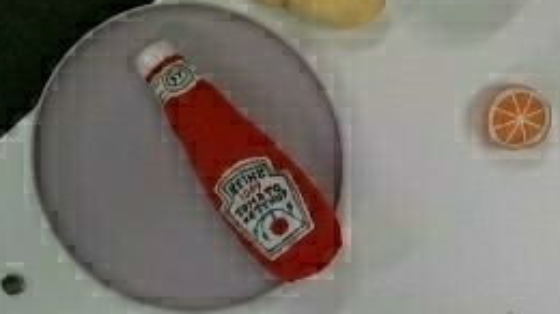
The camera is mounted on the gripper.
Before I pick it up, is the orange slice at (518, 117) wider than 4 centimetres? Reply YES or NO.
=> YES
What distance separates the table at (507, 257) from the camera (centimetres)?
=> 55.2 centimetres from the camera.
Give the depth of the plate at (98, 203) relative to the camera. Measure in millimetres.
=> I'd estimate 527 millimetres.
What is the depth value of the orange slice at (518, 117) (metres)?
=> 0.545 metres.
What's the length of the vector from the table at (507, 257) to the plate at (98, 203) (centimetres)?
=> Looks like 33.3 centimetres.
